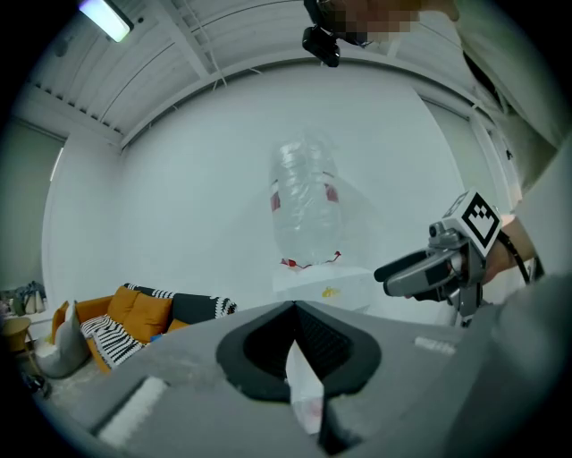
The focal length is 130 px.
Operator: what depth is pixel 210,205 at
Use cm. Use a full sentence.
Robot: Pixel 210,205 sits 79.7 cm from the camera.
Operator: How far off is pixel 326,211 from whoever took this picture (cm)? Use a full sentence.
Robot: Seen from the camera, pixel 326,211 lies at a depth of 38.6 cm.
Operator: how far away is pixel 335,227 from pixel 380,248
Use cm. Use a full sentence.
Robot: Measured in 3D, the distance from pixel 380,248 to pixel 335,227 is 42.6 cm.
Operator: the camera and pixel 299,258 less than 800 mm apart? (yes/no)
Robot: Yes.
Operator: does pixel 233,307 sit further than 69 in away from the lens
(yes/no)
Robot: No.
